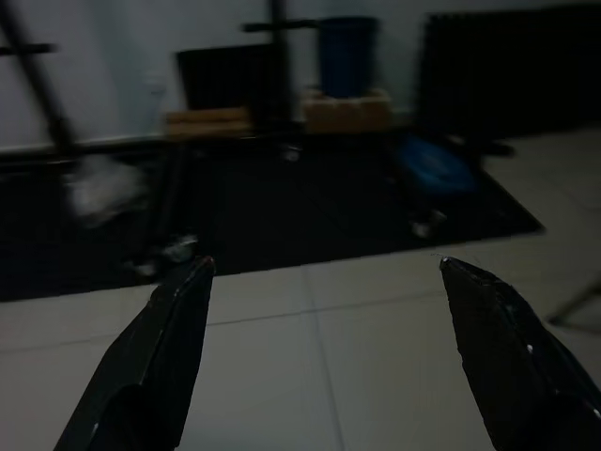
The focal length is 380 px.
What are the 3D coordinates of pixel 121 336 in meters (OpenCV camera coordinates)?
(-0.036, 0.022, 0.075)

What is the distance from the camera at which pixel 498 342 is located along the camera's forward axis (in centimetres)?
7.9

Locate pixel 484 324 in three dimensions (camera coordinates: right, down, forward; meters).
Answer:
(0.042, 0.023, 0.086)

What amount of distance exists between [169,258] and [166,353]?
118.7 cm

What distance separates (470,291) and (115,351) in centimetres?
8.3

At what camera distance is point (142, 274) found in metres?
1.171

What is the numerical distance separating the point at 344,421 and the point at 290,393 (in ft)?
0.461

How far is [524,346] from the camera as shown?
7.2 cm

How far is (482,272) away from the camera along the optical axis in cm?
9.5

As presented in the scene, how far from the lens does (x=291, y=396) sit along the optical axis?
897 millimetres

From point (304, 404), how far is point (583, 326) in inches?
30.02

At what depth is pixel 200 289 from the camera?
9.7cm

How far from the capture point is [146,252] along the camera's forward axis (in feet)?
3.582

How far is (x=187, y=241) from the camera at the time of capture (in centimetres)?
117.6

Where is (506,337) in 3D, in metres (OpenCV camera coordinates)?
(0.042, 0.023, 0.076)

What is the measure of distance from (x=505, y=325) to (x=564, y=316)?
1.089m

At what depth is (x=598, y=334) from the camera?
95.9 cm

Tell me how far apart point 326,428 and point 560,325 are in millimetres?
676
